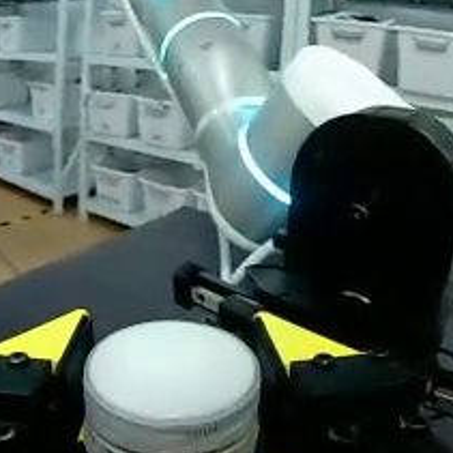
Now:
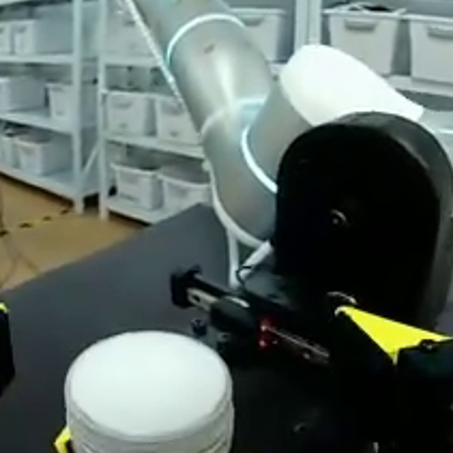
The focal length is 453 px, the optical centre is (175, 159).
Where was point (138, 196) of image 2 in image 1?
[118, 198]
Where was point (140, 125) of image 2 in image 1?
[123, 127]
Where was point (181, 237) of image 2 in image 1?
[171, 238]
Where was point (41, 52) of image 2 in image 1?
[25, 50]
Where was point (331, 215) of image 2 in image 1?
[352, 209]
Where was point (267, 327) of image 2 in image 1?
moved
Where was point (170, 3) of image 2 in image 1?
out of view
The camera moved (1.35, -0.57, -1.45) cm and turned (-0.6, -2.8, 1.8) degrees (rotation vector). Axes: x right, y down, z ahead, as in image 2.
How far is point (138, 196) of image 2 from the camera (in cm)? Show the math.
In image 1: (118, 198)
Lens distortion: small
Corrected for the turn = (118, 198) rotated by (0.6, 2.8, -1.8) degrees = (142, 194)
Shift in x = 142 - 138 = 4 px, too small to triangulate
Depth ~ 227.7 cm
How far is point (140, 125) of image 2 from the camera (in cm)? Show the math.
In image 1: (123, 127)
Lens distortion: small
Corrected for the turn = (123, 127) rotated by (0.6, 2.8, -1.8) degrees = (144, 124)
Shift in x = 144 - 140 = 4 px, too small to triangulate
Depth ~ 224.0 cm
